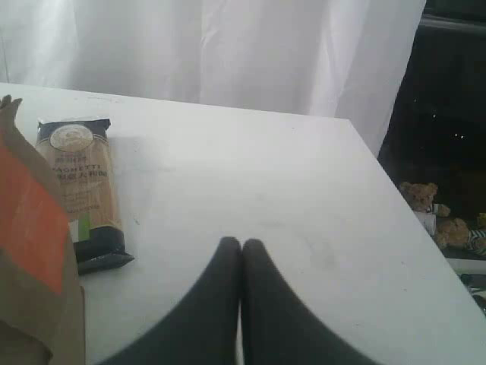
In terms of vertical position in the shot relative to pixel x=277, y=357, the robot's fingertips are further up.
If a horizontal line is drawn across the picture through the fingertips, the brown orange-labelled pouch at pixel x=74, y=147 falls above it.
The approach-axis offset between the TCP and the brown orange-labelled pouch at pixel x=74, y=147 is 13.7 inches.
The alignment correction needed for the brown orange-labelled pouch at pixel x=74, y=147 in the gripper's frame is 8.0 inches left and 2.7 inches down.
